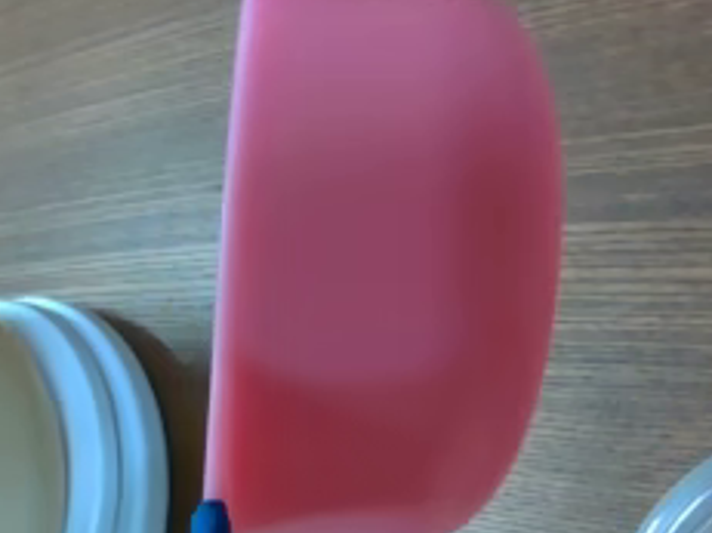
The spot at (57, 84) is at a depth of forty-three centimetres.
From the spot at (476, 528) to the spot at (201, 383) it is eleven centimetres.
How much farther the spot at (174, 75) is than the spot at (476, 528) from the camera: eleven centimetres.
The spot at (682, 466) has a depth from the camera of twenty-five centimetres.
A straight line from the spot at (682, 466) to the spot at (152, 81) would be twenty-five centimetres long.
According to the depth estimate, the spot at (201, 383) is thirty-five centimetres from the camera.
